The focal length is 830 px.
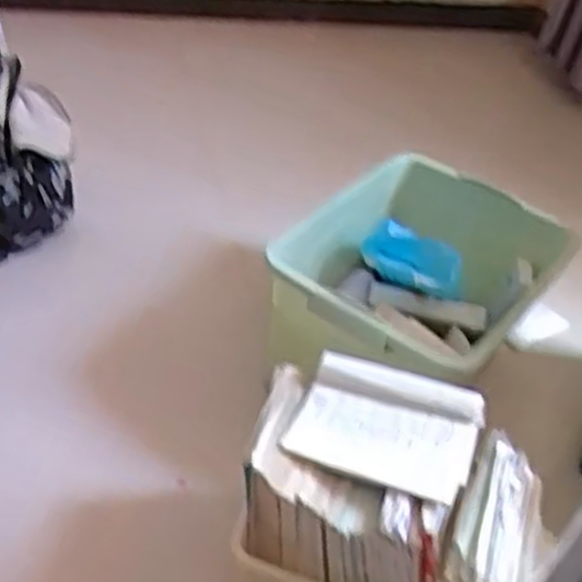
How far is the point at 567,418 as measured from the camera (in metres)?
1.750

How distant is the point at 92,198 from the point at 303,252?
503mm

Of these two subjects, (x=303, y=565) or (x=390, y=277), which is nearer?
(x=303, y=565)

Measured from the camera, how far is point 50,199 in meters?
1.647

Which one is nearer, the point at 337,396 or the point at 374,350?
the point at 337,396

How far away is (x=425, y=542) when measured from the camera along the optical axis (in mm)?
947

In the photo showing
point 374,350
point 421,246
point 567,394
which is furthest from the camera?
point 567,394

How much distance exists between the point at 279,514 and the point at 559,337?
39.42 inches

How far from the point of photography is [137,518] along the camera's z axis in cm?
127.9

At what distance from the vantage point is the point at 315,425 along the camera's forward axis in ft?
3.427

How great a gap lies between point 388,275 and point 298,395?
1.540 feet

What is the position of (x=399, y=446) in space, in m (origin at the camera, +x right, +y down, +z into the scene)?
(0.124, 0.183, 1.009)

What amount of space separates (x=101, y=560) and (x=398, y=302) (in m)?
0.676

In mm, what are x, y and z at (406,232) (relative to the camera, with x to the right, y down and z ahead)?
(197, -103, 1511)

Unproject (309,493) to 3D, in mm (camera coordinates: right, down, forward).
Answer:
(18, 235, 982)

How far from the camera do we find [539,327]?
1781mm

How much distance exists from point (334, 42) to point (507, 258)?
4.462 ft

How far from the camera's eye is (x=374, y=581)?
1001 mm

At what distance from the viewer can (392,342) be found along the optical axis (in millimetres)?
1212

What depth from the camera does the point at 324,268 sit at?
64.01 inches

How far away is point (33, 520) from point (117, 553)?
0.480 ft

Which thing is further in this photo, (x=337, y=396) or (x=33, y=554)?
(x=33, y=554)

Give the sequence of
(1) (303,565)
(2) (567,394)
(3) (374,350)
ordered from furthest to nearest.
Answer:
(2) (567,394) > (3) (374,350) > (1) (303,565)
